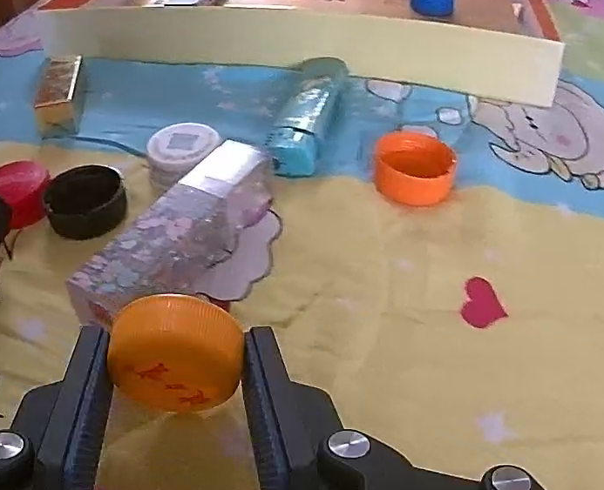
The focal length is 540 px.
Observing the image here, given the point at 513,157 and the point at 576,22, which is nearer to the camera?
the point at 513,157

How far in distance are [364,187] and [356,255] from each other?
0.034 meters

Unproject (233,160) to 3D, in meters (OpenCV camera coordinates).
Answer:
(-0.023, -0.028, 0.177)

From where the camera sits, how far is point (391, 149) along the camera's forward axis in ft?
0.636

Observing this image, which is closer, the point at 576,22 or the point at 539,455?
the point at 539,455

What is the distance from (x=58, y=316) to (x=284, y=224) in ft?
0.256

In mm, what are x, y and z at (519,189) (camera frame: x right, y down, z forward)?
(84, -19, 193)

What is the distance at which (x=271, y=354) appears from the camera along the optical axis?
0.107 m

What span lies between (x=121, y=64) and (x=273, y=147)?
13.9 centimetres

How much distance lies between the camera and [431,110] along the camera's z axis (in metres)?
0.232

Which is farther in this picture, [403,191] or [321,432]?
[403,191]

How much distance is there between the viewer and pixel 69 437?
0.075 meters

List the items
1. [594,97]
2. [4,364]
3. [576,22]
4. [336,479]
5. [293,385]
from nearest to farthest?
[336,479] < [293,385] < [4,364] < [594,97] < [576,22]

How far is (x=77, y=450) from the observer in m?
0.074

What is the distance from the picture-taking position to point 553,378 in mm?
133

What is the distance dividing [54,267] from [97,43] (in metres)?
0.176

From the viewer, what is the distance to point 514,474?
2.96 inches

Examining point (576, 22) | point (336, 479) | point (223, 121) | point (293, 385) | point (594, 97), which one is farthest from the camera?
point (576, 22)

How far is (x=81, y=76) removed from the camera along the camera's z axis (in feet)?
0.798

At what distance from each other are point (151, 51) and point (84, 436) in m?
0.244

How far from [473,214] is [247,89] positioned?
0.127 metres

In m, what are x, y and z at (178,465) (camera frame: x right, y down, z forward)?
(-0.026, 0.051, 0.115)

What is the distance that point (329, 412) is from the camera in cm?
9.4
